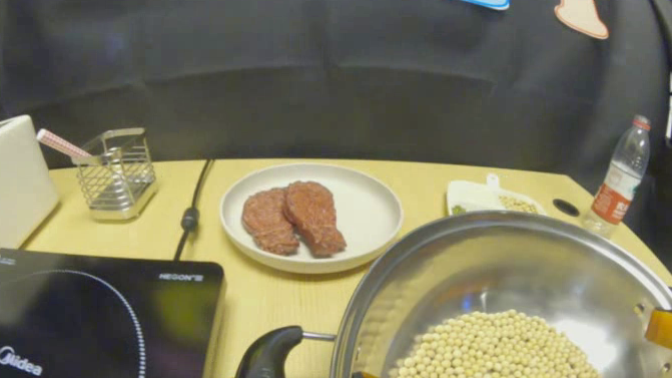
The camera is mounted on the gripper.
Operator: Need the farther of the spot at pixel (x=41, y=305) and the spot at pixel (x=59, y=174) from the camera.
Robot: The spot at pixel (x=59, y=174).
Operator: What's the distance to the spot at pixel (x=143, y=311) from the camera position? Round it.
Robot: 18 cm.
Operator: The spot at pixel (x=496, y=13) or the spot at pixel (x=454, y=273), farther from camera?
Robot: The spot at pixel (x=496, y=13).
Operator: what is distance of the spot at pixel (x=230, y=75) to the camera
Round it.
Robot: 50 cm.
Operator: Can you tell how far the spot at pixel (x=577, y=245) is from the camera? Round it.
Robot: 22 cm.
